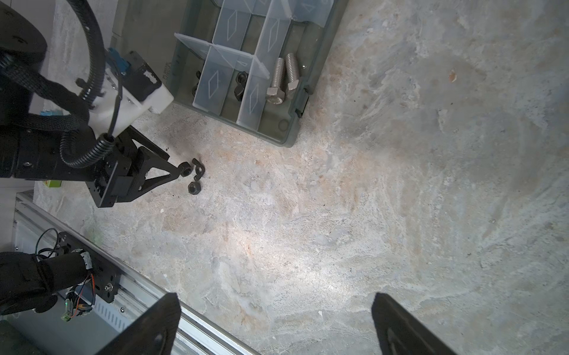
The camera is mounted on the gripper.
Compute the depth of point (83, 224) in camera coordinates. Report lengths in millimetres.
441 millimetres.

Compute the depth of the containers at (295, 129) in camera coordinates. Report lengths in millimetres.
246 millimetres.

Compute the depth of point (260, 285) in camera coordinates. Report lengths in millimetres.
300 millimetres.

Compute the depth of point (143, 51) in camera coordinates. Report lengths in millimetres.
360 millimetres.

